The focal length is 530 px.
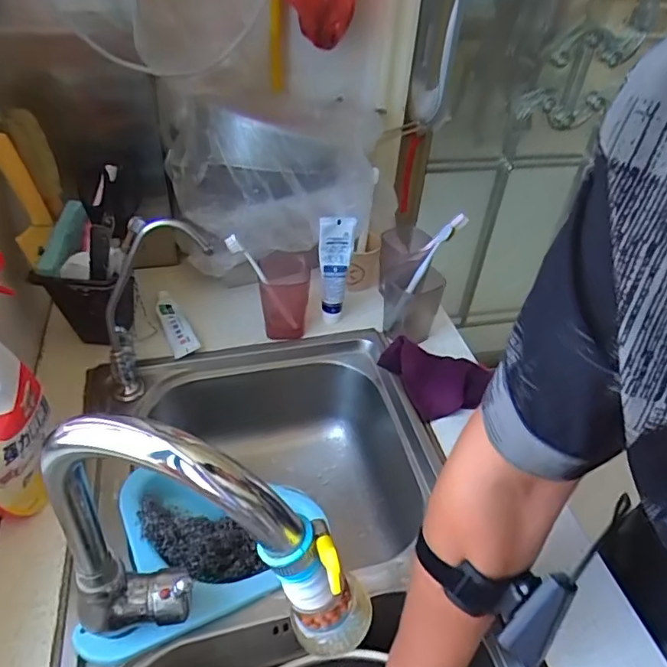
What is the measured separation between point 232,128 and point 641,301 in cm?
60.1

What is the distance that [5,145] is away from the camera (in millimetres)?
594

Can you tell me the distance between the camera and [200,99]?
2.706 feet

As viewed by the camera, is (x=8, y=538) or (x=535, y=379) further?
(x=8, y=538)

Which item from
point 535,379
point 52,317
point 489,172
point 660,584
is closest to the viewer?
point 535,379

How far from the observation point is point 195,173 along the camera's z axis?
2.413 feet

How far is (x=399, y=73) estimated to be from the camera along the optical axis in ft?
3.172

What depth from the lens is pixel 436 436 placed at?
2.208ft

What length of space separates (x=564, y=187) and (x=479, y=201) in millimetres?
304

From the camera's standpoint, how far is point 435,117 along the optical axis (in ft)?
3.644

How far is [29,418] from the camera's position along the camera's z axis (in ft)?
1.635

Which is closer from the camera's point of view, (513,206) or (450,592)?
(450,592)

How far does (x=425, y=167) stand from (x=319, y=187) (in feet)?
1.898

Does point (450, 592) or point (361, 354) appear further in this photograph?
point (361, 354)

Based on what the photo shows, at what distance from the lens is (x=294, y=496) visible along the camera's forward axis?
1.967ft

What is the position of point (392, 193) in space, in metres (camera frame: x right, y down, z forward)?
(0.124, -0.298, 1.120)

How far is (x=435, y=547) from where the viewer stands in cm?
42.2

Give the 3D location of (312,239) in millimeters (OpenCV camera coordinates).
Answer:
(-33, -150, 840)

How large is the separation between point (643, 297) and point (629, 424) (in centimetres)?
8.5

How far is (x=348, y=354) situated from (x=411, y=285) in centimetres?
13.6

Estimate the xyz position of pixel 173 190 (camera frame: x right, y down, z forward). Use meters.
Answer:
(-0.229, -0.205, 0.756)

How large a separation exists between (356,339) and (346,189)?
0.227 metres

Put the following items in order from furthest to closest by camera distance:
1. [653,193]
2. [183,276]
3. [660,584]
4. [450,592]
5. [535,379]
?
[183,276]
[660,584]
[450,592]
[535,379]
[653,193]
